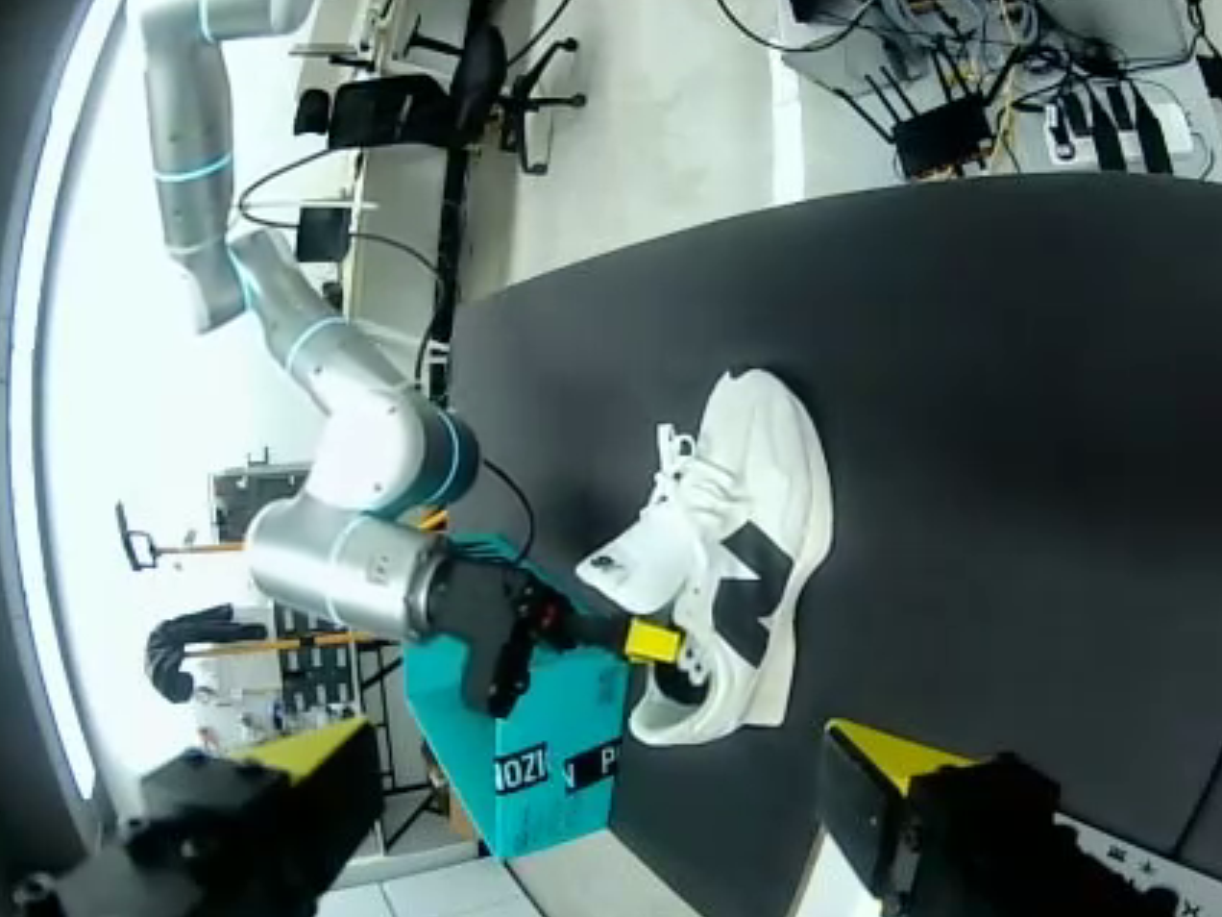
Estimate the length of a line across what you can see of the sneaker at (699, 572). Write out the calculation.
Actual span: about 28.5 cm
Edge pixels: (654, 745), (752, 371)
Span in pixels = sqrt((752 - 654)^2 + (745 - 371)^2) = 387 px
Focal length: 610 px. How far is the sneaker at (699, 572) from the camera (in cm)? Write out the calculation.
Depth = focal length * actual span / span in pixels = 610 * 28.5 / 387 = 44.9 cm
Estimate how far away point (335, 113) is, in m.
2.020
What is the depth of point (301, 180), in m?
2.614
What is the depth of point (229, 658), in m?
3.004
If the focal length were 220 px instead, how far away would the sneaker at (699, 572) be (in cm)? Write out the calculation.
Depth = focal length * actual span / span in pixels = 220 * 28.5 / 387 = 16.2 cm
